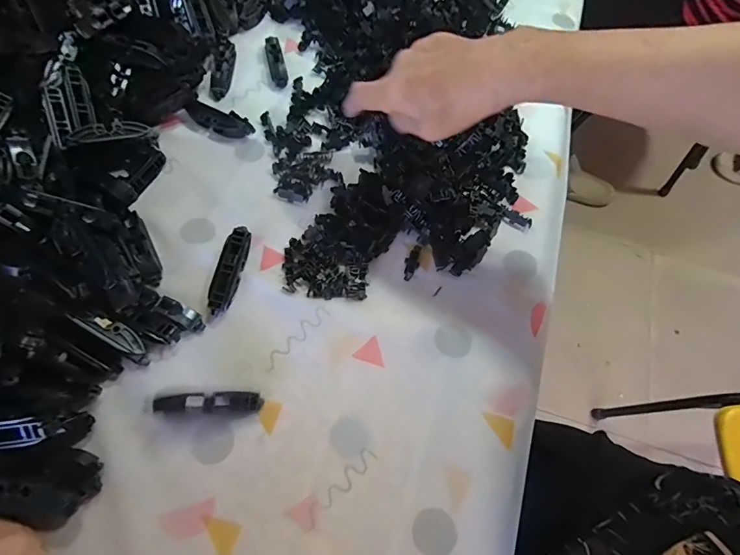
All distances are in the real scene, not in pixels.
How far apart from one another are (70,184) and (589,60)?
0.429 metres

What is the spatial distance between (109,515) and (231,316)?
6.54 inches

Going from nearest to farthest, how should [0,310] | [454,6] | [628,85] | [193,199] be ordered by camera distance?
[628,85]
[0,310]
[193,199]
[454,6]

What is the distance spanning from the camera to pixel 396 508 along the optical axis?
30.7cm

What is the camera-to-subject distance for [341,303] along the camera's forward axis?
37.0 centimetres

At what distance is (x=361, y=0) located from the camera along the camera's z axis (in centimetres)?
48.4

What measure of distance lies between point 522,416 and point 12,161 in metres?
0.469

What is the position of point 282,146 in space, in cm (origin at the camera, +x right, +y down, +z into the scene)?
(-9.3, -13.9, 43.6)

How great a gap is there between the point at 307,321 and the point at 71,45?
380mm

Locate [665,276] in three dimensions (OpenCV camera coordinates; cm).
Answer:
(75.5, -0.2, 105.0)

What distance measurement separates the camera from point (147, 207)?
39.9 cm

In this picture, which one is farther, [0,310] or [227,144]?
[227,144]

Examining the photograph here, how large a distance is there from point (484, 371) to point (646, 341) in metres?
0.871

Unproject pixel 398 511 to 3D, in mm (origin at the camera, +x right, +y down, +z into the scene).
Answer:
(21, 175, 306)

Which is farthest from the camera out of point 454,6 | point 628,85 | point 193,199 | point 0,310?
point 454,6

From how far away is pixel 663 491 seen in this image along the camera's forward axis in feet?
1.158

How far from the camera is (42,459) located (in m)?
0.290

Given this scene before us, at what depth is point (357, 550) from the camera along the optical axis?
0.295 m

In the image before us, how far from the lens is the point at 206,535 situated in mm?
296

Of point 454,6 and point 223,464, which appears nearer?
point 223,464

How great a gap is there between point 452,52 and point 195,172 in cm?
27.6

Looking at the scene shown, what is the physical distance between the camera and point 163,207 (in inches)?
15.75

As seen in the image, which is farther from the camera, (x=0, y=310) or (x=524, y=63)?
(x=0, y=310)
